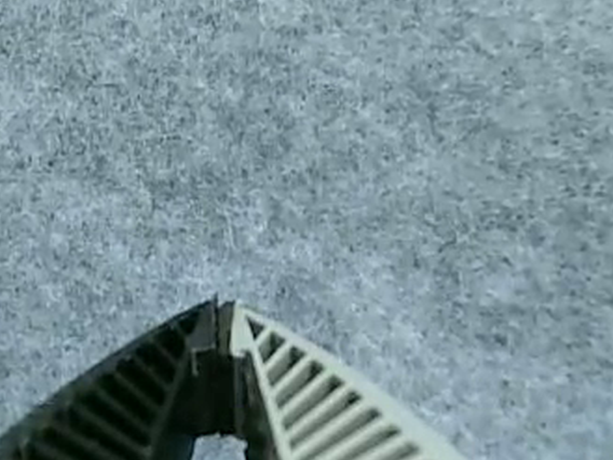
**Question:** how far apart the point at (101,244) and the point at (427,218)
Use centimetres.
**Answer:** Roughly 5.5 centimetres.

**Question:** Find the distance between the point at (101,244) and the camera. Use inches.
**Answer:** I'd estimate 5.7 inches.

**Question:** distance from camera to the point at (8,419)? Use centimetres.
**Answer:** I'd estimate 14.0 centimetres.

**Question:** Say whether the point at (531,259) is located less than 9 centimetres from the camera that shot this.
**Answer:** No.

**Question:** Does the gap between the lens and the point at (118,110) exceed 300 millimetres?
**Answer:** No.

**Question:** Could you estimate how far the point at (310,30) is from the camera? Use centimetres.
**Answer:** Estimated at 14.7 centimetres.

